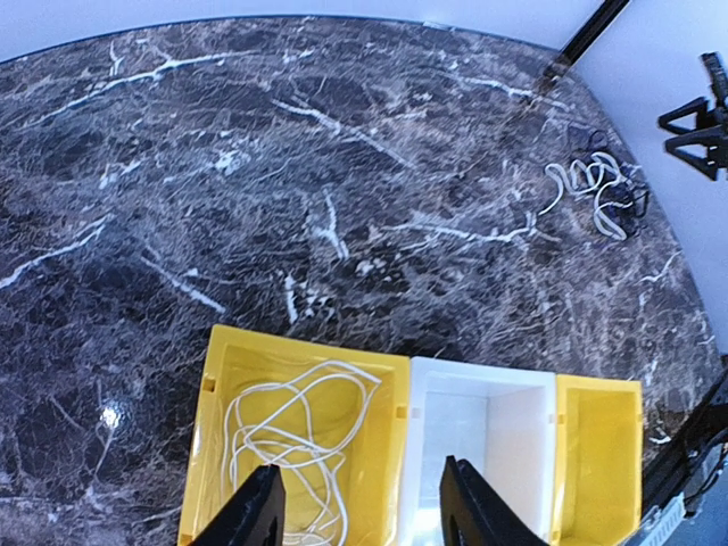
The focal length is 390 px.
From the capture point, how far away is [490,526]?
2.39 inches

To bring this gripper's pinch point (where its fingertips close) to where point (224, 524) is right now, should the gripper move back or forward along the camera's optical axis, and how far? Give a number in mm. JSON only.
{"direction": "back", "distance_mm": 29}

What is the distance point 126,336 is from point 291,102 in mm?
282

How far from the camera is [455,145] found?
1.406 ft

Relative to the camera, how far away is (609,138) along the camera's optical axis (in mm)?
571

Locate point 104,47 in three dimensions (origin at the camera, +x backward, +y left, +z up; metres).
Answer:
(-0.349, 0.303, 0.275)

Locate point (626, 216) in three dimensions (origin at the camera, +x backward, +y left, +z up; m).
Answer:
(-0.496, -0.417, 0.089)

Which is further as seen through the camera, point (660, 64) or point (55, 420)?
point (660, 64)

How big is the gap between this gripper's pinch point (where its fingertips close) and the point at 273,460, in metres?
0.19

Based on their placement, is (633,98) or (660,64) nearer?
(660,64)

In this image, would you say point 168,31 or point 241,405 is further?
point 168,31

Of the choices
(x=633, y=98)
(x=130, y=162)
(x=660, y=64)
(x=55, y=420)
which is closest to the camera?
(x=55, y=420)

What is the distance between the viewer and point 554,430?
24.3cm

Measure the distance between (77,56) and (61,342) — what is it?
0.34 meters

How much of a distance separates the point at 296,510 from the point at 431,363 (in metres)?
0.15

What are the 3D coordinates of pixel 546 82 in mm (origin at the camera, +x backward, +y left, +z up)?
(-571, -336, 336)

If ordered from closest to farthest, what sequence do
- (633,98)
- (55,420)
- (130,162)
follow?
(55,420) < (130,162) < (633,98)

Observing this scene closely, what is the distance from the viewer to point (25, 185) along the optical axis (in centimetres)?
27.1

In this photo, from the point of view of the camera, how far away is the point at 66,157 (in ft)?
0.96

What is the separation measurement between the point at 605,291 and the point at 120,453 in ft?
1.75

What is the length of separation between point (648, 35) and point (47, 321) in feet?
3.33

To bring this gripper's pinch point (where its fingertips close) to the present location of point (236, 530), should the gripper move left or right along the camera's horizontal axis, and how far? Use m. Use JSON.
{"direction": "left", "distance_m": 0.025}

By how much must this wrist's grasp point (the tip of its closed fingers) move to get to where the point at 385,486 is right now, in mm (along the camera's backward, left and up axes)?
(-111, -15, -68)

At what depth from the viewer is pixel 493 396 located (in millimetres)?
311

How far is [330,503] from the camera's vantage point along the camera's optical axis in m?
0.26

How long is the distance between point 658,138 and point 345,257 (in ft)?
2.31

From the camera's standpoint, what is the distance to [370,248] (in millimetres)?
345
